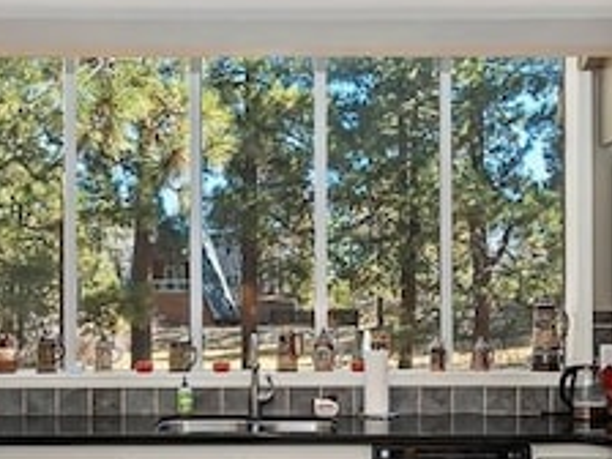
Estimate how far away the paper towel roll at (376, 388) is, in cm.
399.8
